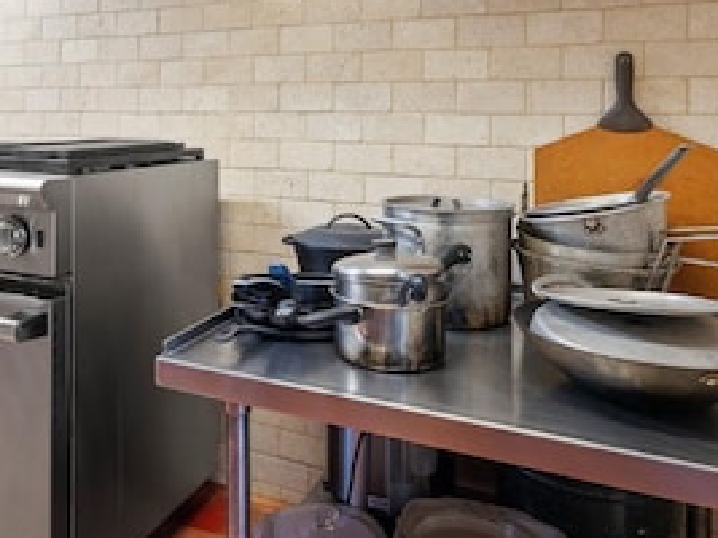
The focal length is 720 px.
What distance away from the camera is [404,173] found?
2.01 meters

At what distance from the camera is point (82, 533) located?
5.45 ft

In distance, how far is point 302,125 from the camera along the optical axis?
2082mm

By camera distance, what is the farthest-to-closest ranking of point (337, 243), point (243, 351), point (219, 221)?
point (219, 221) > point (337, 243) > point (243, 351)

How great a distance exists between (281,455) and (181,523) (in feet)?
1.13

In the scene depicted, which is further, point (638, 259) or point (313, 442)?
point (313, 442)

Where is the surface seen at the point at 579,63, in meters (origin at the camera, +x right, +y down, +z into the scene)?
(0.52, -0.51, 1.84)

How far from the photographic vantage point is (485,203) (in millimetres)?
1659

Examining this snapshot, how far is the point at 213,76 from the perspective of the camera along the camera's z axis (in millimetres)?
2148

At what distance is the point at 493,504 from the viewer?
190 cm

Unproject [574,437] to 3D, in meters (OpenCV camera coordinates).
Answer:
(0.28, 0.22, 1.13)

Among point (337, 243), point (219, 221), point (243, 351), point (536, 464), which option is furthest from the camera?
point (219, 221)

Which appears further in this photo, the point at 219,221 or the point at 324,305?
the point at 219,221

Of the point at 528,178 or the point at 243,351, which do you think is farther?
the point at 528,178

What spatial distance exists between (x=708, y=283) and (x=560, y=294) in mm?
679

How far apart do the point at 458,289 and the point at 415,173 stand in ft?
1.67

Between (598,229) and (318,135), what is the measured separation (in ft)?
2.72

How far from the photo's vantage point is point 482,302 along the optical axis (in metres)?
1.60

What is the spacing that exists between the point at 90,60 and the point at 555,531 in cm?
189

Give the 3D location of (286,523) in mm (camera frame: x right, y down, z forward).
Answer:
(-179, 544, 1684)

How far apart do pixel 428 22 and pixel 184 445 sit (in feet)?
4.47

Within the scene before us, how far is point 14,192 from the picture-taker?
1431 millimetres

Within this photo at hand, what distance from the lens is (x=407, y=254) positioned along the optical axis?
60.2 inches
